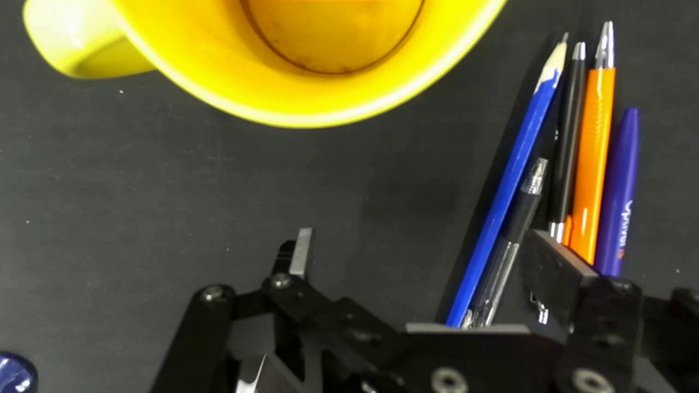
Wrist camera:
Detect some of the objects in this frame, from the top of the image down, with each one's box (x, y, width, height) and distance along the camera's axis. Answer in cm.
1. yellow mug: [23, 0, 483, 128]; 14.9 cm
2. orange pen: [568, 21, 47, 244]; 15.6 cm
3. blue pencil: [446, 33, 121, 295]; 15.8 cm
4. black pen: [547, 42, 41, 203]; 16.7 cm
5. purple pen: [594, 108, 45, 169]; 16.7 cm
6. black pen: [462, 158, 86, 171]; 19.3 cm

